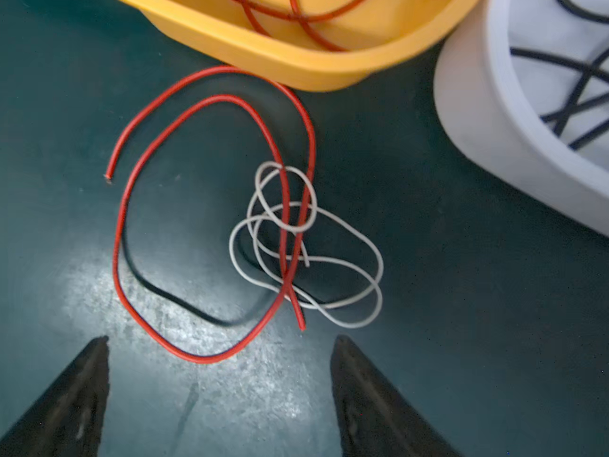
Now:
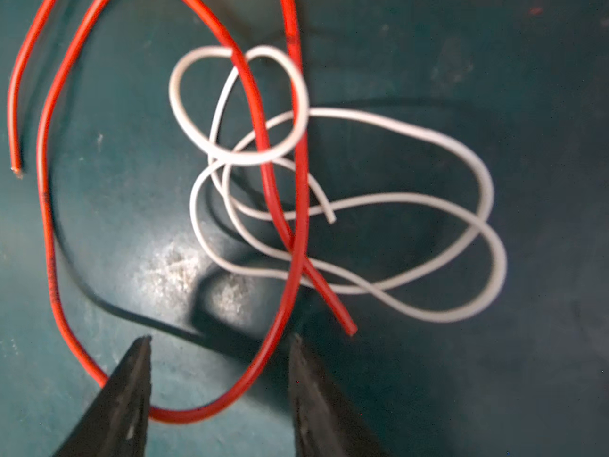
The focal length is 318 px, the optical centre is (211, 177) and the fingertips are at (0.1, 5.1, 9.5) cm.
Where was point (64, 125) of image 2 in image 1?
[153, 161]
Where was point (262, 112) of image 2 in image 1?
[288, 198]
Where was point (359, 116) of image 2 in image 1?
[333, 217]
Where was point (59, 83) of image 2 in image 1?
[164, 136]
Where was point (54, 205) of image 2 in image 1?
[129, 208]
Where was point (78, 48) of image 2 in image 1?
[182, 120]
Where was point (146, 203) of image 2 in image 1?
[196, 226]
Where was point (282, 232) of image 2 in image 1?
[282, 266]
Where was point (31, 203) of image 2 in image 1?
[111, 202]
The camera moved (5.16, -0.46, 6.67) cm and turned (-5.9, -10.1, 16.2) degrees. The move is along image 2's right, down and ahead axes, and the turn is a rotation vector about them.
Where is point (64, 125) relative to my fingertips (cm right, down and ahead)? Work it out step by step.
In image 1: (153, 161)
Lens distortion: small
Corrected for the turn = (153, 161) rotated by (5.9, 10.1, -16.2) degrees = (202, 138)
Parallax in x = 202 - 64 = 138 px
Pixels from centre = 202 - 211 = -9 px
Depth = (focal length * move right - pixels from centre * move ahead) / parallax = (318 * 5.16 - (-9) * 6.67) / 138 = (1640.88 - (-60.03)) / 138 = 1700.91 / 138 = 12.3 cm
Right of the camera = (x - centre x) * depth / focal length = (64 - 211) * 12.3 / 318 = -5.7 cm
Down from the camera = (y - centre y) * depth / focal length = (125 - 177) * 12.3 / 318 = -2.0 cm
Offset = (right, down, depth) - fingertips = (-5.7, -2.0, 12.3) - (0.1, 5.1, 9.5) = (-5.8, -7.1, 2.8) cm
Would closing now pinch that exact spot? no
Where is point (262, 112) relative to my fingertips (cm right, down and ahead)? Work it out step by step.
In image 1: (288, 198)
Lens distortion: small
Corrected for the turn = (288, 198) rotated by (5.9, 10.1, -16.2) degrees = (348, 134)
Parallax in x = 348 - 262 = 86 px
Pixels from centre = 348 - 211 = 137 px
Depth = (focal length * move right - pixels from centre * move ahead) / parallax = (318 * 5.16 - 137 * 6.67) / 86 = (1640.88 - 913.79) / 86 = 727.09 / 86 = 8.5 cm
Right of the camera = (x - centre x) * depth / focal length = (262 - 211) * 8.5 / 318 = 1.4 cm
Down from the camera = (y - centre y) * depth / focal length = (112 - 177) * 8.5 / 318 = -1.7 cm
Offset = (right, down, depth) - fingertips = (1.4, -1.7, 8.5) - (0.1, 5.1, 9.5) = (1.3, -6.8, -1.0) cm
Would closing now pinch that exact spot? no
